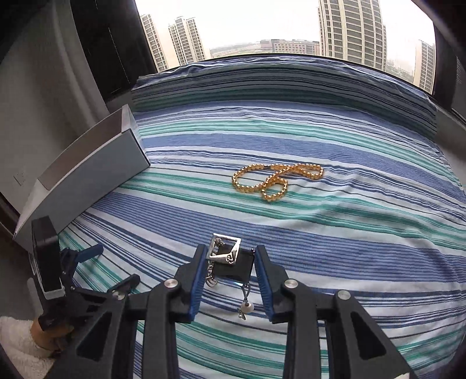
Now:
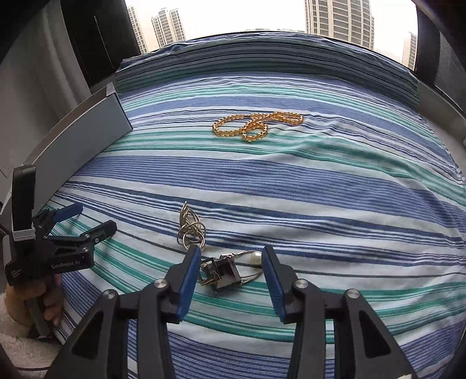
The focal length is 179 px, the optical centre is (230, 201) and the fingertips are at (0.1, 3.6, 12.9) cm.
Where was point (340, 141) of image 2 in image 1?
[357, 203]
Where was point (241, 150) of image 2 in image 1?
[259, 212]
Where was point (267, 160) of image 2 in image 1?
[284, 228]
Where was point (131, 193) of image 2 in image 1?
[152, 246]
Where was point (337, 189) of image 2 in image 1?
[347, 259]
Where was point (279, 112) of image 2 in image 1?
[299, 165]
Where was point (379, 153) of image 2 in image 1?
[393, 213]
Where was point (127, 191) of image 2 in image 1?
[148, 243]
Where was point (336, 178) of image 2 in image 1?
[347, 247]
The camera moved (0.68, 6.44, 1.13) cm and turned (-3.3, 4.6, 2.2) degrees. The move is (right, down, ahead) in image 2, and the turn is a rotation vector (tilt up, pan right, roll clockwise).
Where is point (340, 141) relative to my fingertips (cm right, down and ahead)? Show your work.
In image 1: (357, 203)
Lens distortion: too large to triangulate
Depth by eye: about 19.7 cm
Right of the camera: about 14.6 cm
Down from the camera: about -7.9 cm
From the fingertips = (right, down, depth) - fingertips = (14.6, -7.9, 19.7) - (0.1, 3.6, 12.9) = (14.5, -11.5, 6.8) cm
Between the fingers? no
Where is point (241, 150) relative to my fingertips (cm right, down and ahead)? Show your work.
In image 1: (259, 212)
Lens distortion: small
With the camera's turn undone = (259, 212) rotated by (3.3, -4.6, -2.2) degrees = (245, 201)
Disparity in y = 201 - 150 = 51 px
Pixels from centre = 201 - 201 = 0 px
Depth = (focal length * move down - pixels from centre * move ahead) / disparity = (179 * 6.44 - 0 * 1.13) / 51 = (1152.76 - 0) / 51 = 1152.76 / 51 = 22.6 cm
Right of the camera = (x - centre x) * depth / focal length = (241 - 230) * 22.6 / 179 = 1.4 cm
Down from the camera = (y - centre y) * depth / focal length = (150 - 201) * 22.6 / 179 = -6.4 cm
From the fingertips = (right, down, depth) - fingertips = (1.4, -6.4, 22.6) - (0.1, 3.6, 12.9) = (1.3, -10.0, 9.7) cm
Between the fingers? no
